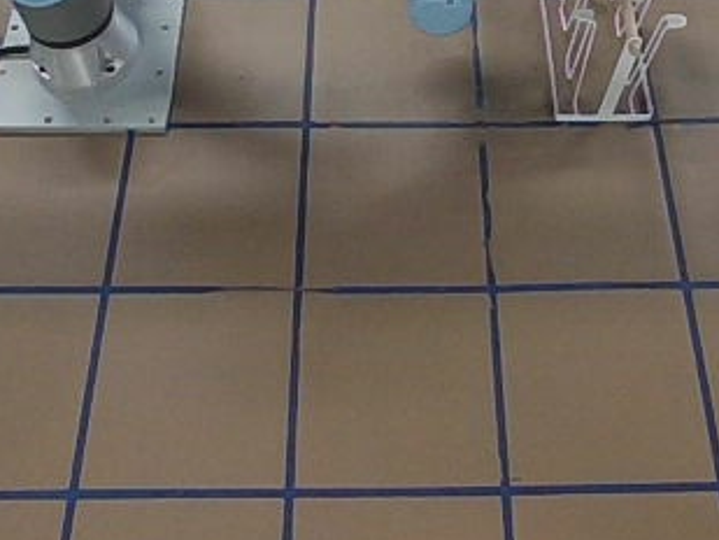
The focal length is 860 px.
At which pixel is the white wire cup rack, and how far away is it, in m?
(594, 75), 1.206 m
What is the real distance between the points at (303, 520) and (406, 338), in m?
0.23
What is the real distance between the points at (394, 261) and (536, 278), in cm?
17.8
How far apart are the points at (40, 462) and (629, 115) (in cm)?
85.4
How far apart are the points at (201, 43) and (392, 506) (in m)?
0.69
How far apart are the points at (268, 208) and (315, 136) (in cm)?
12.3
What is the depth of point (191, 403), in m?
1.00
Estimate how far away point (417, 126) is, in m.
1.18
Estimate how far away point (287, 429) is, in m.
0.98
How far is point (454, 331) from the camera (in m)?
1.04
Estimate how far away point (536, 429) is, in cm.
97.6
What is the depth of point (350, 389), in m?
1.00
